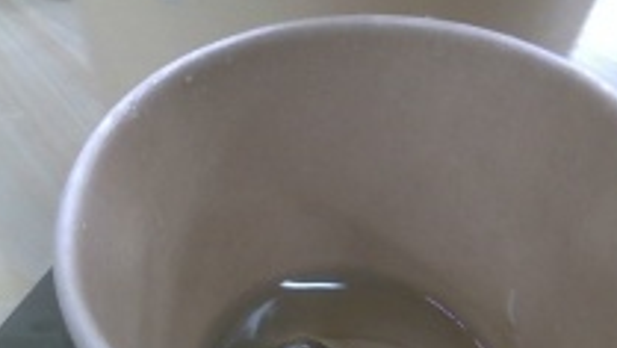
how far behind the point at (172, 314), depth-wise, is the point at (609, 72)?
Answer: The additional distance from the camera to the point at (609, 72), beyond the point at (172, 314), is 18.9 cm.
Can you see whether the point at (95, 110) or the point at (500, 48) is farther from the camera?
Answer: Between the point at (95, 110) and the point at (500, 48), the more distant from the lens is the point at (95, 110).
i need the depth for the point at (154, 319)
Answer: In camera coordinates, the point at (154, 319) has a depth of 9.1 cm.
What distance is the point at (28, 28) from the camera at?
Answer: The picture puts the point at (28, 28) at a depth of 27.7 cm.
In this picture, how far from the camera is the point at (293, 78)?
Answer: In this image, the depth of the point at (293, 78) is roughly 9.6 cm.
